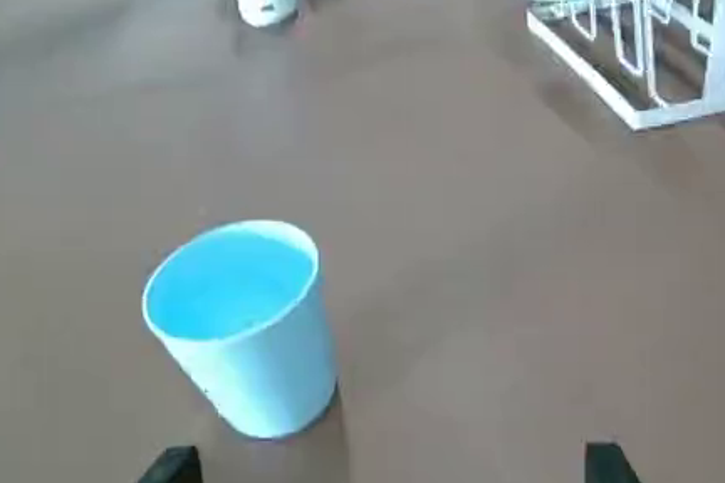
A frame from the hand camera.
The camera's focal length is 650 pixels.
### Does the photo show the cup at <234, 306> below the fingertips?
No.

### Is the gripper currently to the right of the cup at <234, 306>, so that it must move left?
yes

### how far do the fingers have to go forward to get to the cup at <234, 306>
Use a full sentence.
In the pointing direction, the distance still to close between the jaws and the cup at <234, 306> is 6.8 inches.

